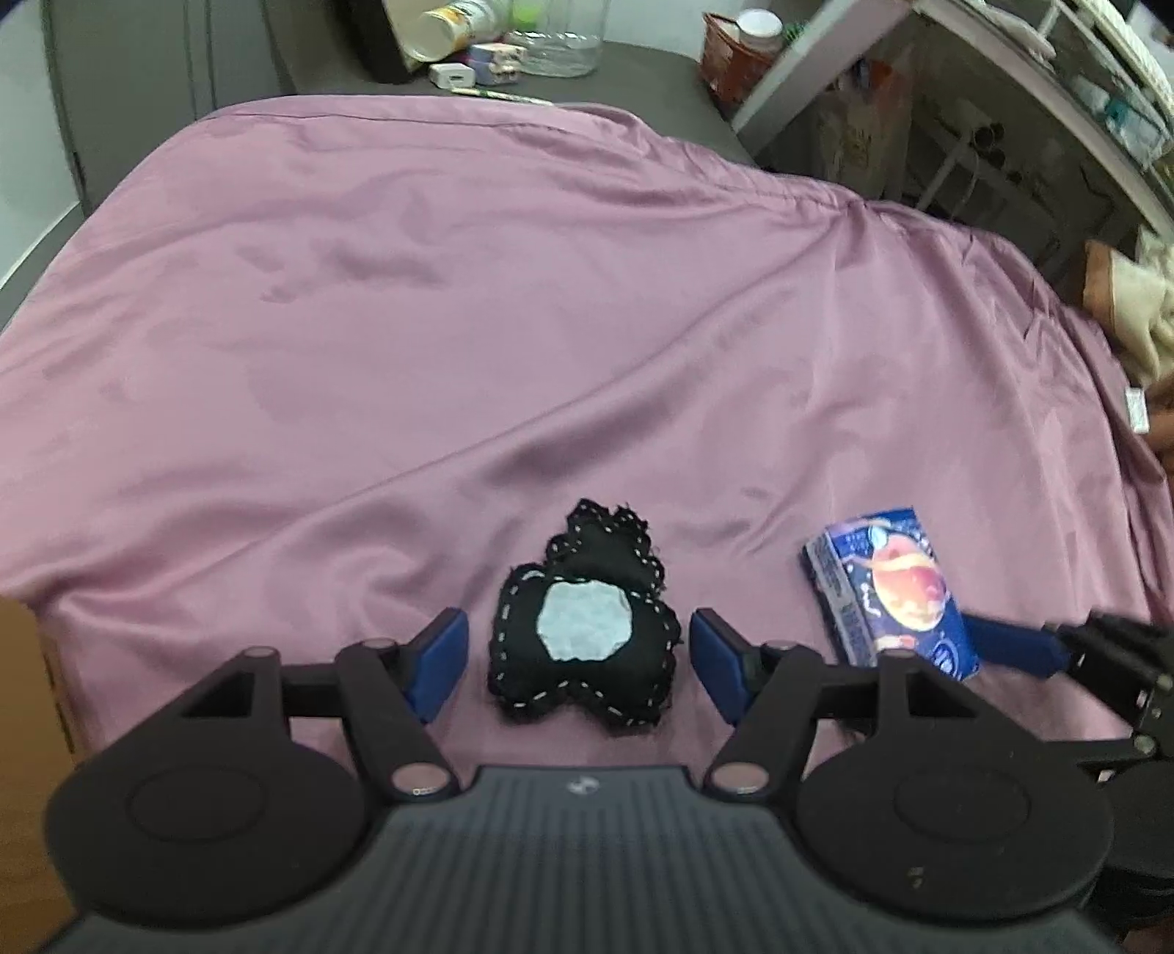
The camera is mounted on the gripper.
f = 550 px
Now find how far the mauve satin sheet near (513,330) is from the black fabric pouch near (587,638). Report lengths in centimeters. Round it.
13 cm

ok so the mauve satin sheet and the black fabric pouch, which one is further away from the camera in this shot
The mauve satin sheet

width of the black fabric pouch (centimeters)? Round it.
5 cm

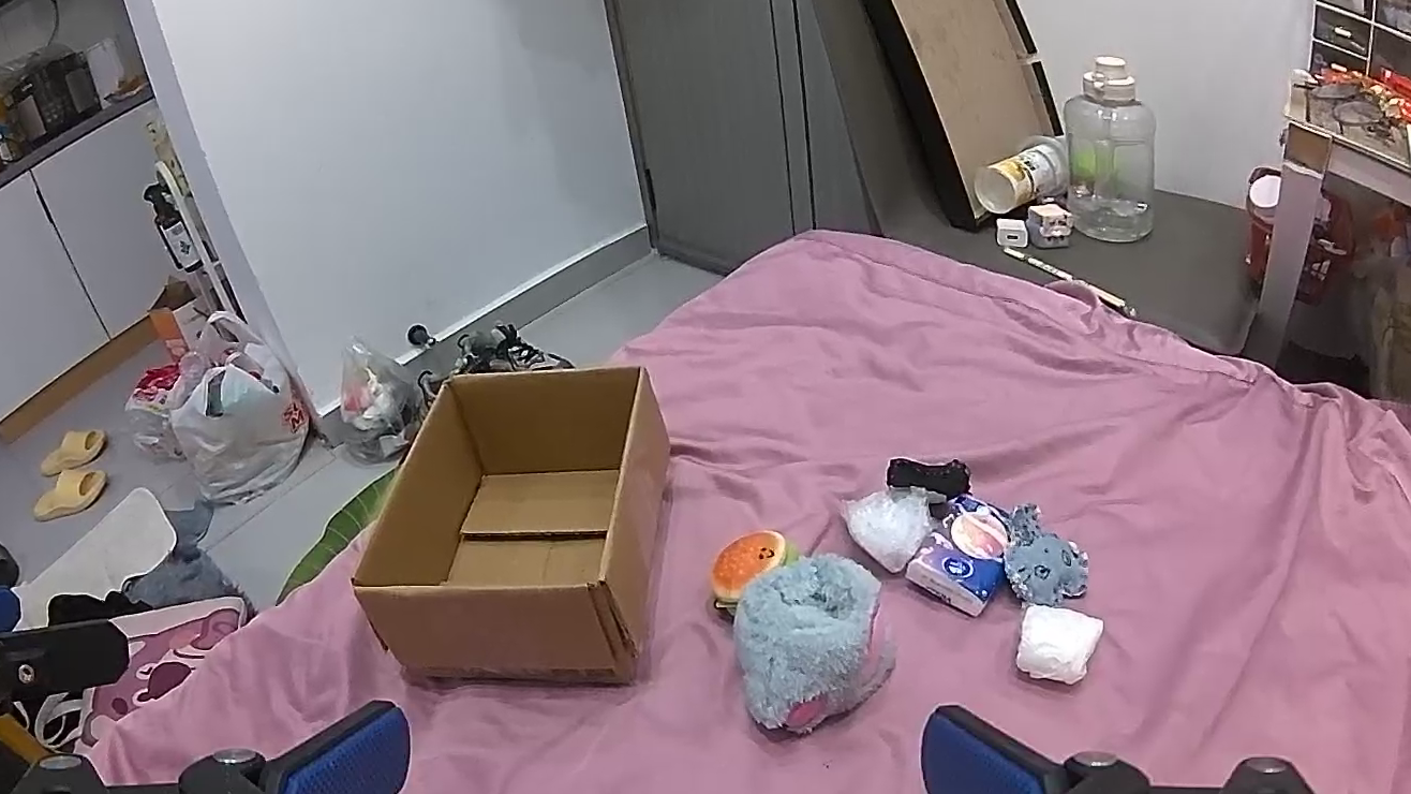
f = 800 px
Now find how far the slippers near (73,485) is from the blue plush near (807,642). Report lengths in centimeters. Round it.
196 cm

ok so the blue plush and the slippers, which one is further away from the camera in this shot
The slippers

width of the blue plush (centimeters)? Round it.
8 cm

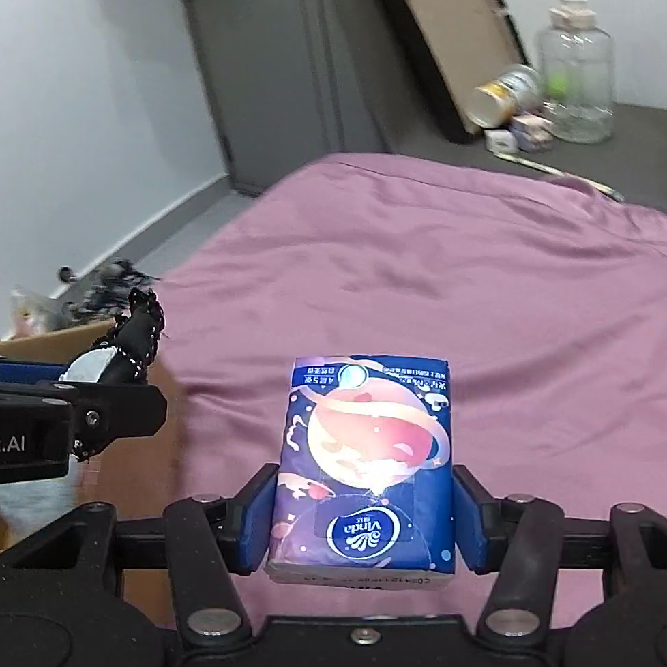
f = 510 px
Now find how far the black toy near (133,348) is from the blue tissue pack near (368,457). Report lengths in centimeters. Round it.
10 cm

ok so the black toy and the blue tissue pack, which one is further away from the camera in this shot
The black toy

width of the blue tissue pack (centimeters)? Round it.
5 cm

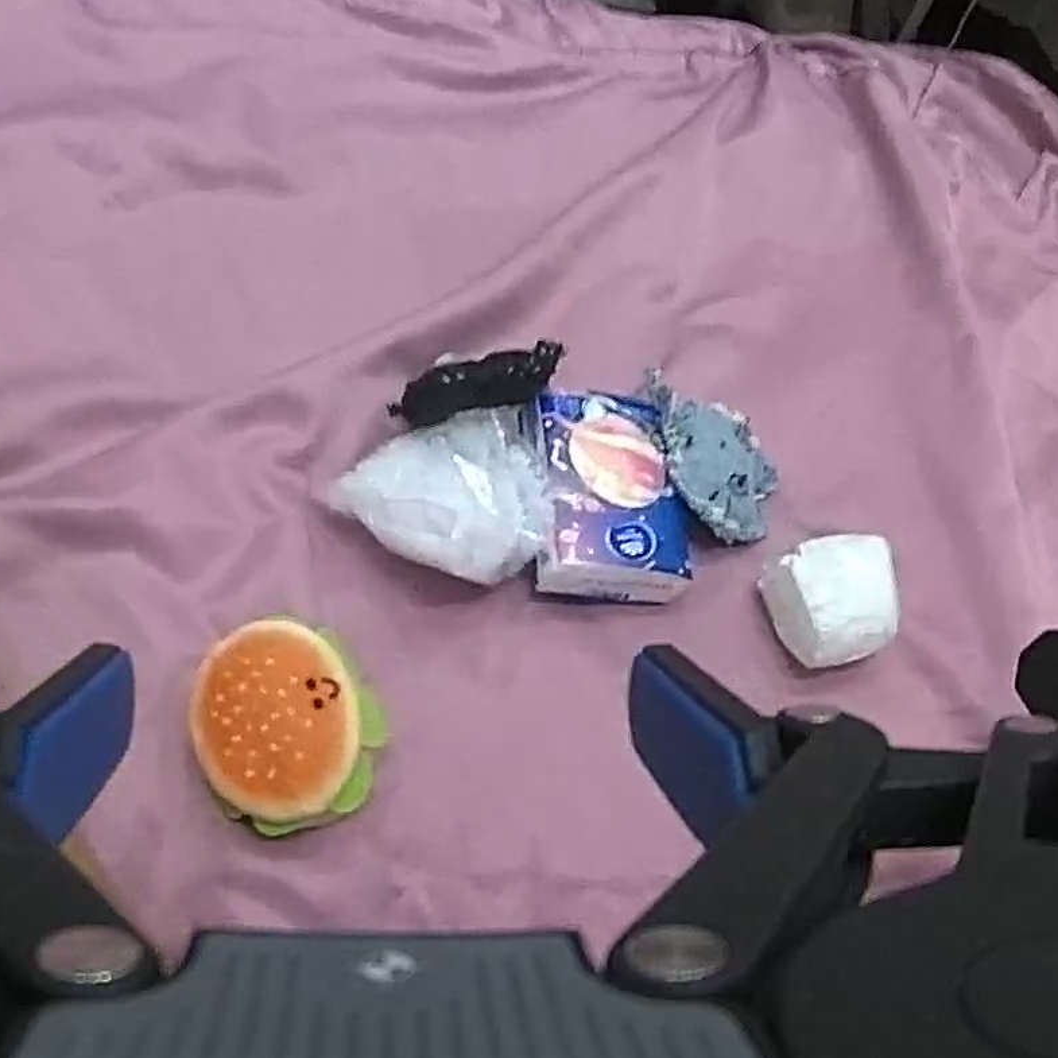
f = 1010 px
Now find how far the blue tissue pack near (612,516) is from the burger plush near (282,728). Report lengths in centimeters. Round it.
13 cm

ok so the purple bedsheet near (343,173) and the blue tissue pack, which one is further away from the camera in this shot
The purple bedsheet

width of the burger plush (centimeters)? Round it.
5 cm

